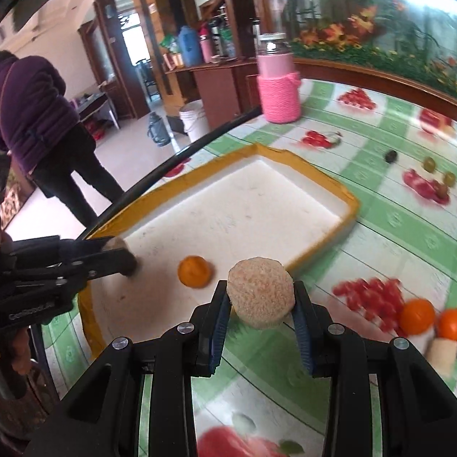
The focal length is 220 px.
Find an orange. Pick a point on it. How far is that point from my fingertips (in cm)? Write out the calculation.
Where the fingertips would meet: at (259, 290), depth ≈ 12.9 cm
Orange: at (194, 270), depth ≈ 19.7 cm
Ahead = object depth - fingertip depth = 19.7 - 12.9 = 6.8 cm
Right of the fingertips ≈ -6.0 cm
Down from the fingertips ≈ 0.1 cm
Straight-line distance = sqrt(ahead^2 + right^2 + down^2) = sqrt(6.8^2 + (-6.0)^2 + 0.1^2) = 9.1 cm
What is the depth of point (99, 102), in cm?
229.7
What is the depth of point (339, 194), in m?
0.217
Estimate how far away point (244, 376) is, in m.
0.156
